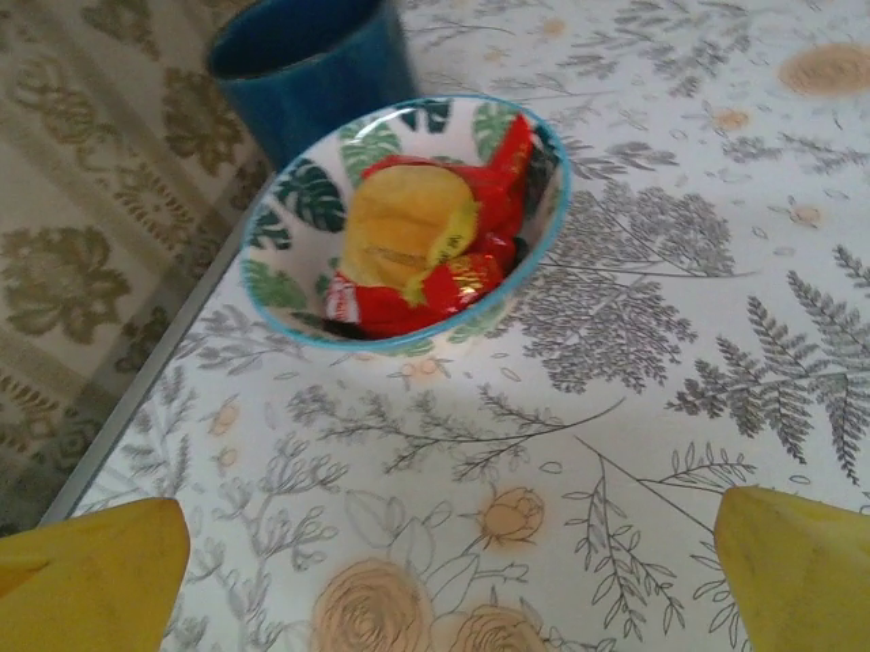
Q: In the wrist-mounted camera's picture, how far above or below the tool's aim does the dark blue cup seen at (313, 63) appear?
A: Moving 7.5 centimetres up aligns it.
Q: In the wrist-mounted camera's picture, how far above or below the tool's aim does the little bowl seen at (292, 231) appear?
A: Moving 1.3 centimetres up aligns it.
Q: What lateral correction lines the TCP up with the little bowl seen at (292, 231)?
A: 6.2 centimetres left, roughly.
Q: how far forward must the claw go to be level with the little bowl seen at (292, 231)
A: About 14.2 centimetres along the axis.
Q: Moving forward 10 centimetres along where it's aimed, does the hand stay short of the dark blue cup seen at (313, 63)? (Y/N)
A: Y
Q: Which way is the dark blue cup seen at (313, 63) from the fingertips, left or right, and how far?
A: Estimate: 5.2 centimetres left.
